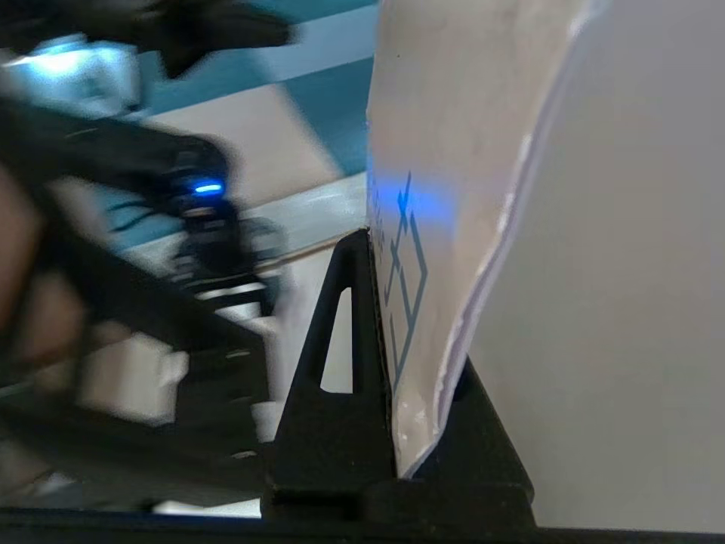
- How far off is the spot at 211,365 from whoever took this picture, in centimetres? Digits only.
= 25.7
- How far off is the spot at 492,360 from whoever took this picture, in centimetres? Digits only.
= 110.1
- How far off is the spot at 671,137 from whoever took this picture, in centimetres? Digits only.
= 48.3
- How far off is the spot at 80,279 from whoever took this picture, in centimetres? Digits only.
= 20.4
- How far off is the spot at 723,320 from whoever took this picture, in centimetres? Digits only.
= 44.7
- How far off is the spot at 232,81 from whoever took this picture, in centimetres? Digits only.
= 198.2
